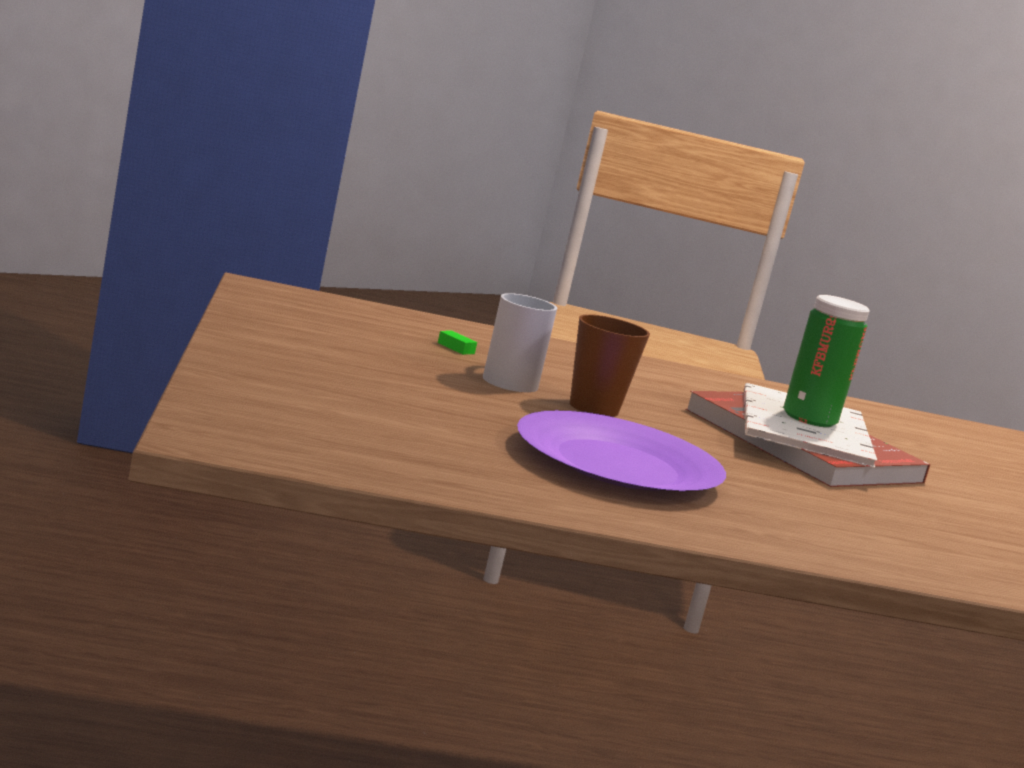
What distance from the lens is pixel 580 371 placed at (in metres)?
1.704

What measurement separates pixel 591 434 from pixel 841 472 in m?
0.288

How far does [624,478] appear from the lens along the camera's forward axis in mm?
1493

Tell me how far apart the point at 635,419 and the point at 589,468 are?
246 millimetres

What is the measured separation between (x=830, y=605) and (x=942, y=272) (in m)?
2.832

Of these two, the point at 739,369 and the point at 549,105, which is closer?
the point at 739,369

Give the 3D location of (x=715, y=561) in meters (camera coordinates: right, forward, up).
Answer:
(0.186, 1.349, -0.162)

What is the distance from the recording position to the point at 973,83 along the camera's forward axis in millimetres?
3941

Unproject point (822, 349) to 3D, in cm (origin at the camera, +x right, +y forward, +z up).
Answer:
(36.3, 172.5, 4.0)

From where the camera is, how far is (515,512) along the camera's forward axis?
4.392 ft

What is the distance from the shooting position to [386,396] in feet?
5.237

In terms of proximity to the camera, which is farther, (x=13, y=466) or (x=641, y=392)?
(x=13, y=466)

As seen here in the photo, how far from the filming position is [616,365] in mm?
1686

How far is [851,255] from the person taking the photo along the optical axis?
4.238m

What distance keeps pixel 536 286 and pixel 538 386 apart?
138.05 inches

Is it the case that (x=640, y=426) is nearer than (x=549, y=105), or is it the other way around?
(x=640, y=426)

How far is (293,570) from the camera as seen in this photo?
2.578 meters
